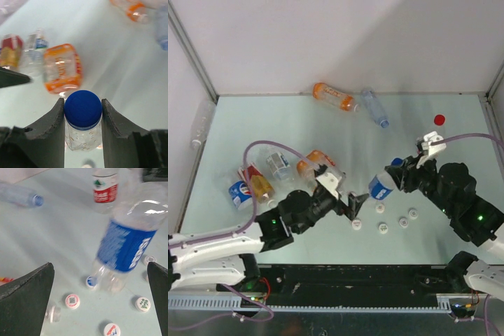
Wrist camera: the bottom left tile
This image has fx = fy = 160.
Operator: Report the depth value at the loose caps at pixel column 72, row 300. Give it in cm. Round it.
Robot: approx. 33 centimeters
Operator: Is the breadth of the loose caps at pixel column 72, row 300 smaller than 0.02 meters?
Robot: no
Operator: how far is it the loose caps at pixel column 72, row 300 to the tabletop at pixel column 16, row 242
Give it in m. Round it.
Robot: approx. 0.23 meters
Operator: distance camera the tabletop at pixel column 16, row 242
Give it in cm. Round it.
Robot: approx. 43 centimeters
